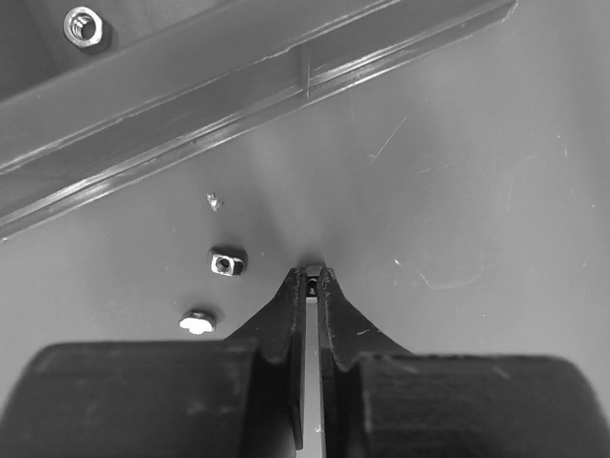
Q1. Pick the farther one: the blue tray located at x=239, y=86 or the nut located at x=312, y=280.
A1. the nut

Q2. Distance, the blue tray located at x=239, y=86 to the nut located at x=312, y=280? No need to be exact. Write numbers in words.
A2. seven centimetres

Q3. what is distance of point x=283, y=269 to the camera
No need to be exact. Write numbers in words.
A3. fifteen centimetres

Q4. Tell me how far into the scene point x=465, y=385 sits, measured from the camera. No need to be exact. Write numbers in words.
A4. three centimetres

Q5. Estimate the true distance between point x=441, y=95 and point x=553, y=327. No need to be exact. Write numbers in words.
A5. eleven centimetres

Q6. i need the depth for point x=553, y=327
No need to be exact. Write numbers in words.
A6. sixteen centimetres

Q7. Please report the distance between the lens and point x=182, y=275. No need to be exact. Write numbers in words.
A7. fifteen centimetres

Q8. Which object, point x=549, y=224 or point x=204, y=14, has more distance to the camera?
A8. point x=549, y=224

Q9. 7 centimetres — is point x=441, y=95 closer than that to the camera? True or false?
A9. false

